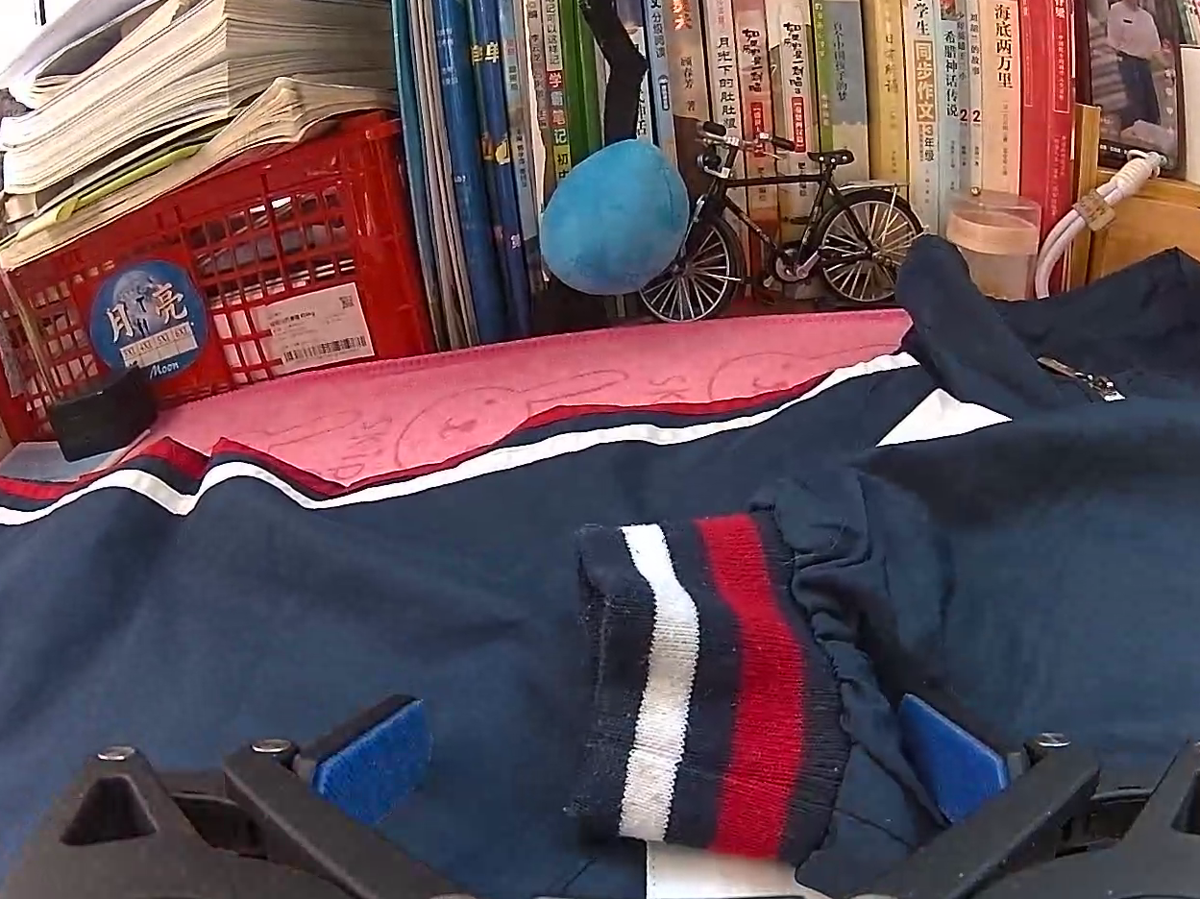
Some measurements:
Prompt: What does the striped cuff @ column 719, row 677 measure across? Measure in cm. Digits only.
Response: 4.8

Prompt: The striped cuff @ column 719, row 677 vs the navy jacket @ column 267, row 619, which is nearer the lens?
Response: striped cuff

